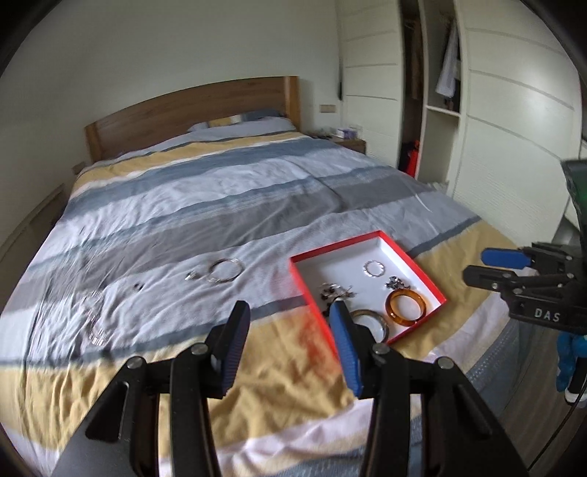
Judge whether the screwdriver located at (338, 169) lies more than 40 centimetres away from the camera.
Not found.
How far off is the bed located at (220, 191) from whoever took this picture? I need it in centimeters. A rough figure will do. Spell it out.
Seventy-two centimetres.
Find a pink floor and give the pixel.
Not found.
